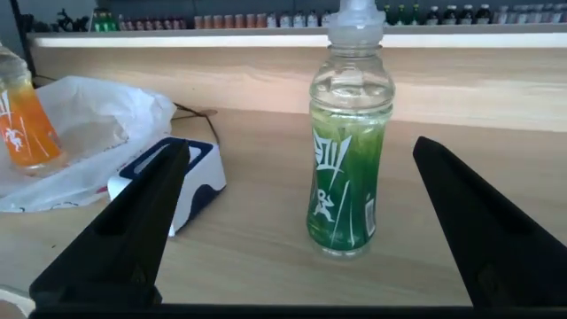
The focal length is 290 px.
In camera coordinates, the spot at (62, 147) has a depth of 51 centimeters.
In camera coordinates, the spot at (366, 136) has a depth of 23 centimeters.
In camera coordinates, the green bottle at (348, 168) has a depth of 24 centimeters.
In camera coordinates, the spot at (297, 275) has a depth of 27 centimeters.
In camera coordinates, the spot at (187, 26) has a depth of 217 centimeters.
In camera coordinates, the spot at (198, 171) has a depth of 33 centimeters.
